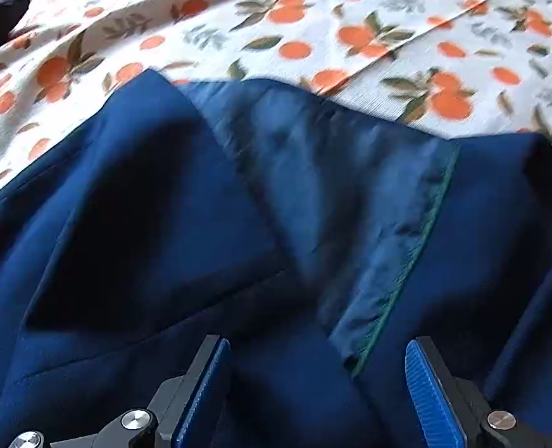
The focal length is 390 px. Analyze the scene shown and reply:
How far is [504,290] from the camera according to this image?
0.150 m

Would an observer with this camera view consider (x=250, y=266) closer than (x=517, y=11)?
Yes

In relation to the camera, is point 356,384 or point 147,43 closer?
point 356,384

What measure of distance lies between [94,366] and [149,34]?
0.284m

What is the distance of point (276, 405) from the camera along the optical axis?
0.457 feet

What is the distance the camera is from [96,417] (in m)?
0.129

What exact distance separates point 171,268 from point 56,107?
0.211 m

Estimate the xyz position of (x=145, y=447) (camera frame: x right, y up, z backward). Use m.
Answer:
(-0.029, -0.047, -0.070)

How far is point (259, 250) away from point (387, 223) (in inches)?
2.35

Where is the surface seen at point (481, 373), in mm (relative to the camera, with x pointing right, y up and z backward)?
(86, -63, -139)

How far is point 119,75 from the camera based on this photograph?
282 millimetres

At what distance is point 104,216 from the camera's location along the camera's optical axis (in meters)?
0.164

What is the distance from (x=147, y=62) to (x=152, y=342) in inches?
9.18

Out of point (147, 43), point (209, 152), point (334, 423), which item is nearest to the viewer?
point (334, 423)

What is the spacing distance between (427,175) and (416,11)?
219 mm

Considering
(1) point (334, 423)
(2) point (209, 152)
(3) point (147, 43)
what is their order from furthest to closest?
(3) point (147, 43) → (2) point (209, 152) → (1) point (334, 423)

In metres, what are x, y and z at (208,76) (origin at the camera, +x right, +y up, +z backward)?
(-0.051, 0.108, -0.271)

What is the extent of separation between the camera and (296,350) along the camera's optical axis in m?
0.152

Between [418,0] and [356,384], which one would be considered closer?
[356,384]

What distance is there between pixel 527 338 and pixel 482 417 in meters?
0.096

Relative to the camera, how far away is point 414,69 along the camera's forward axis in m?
0.262

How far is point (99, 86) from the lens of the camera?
0.279 m

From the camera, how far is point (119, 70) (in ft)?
0.938
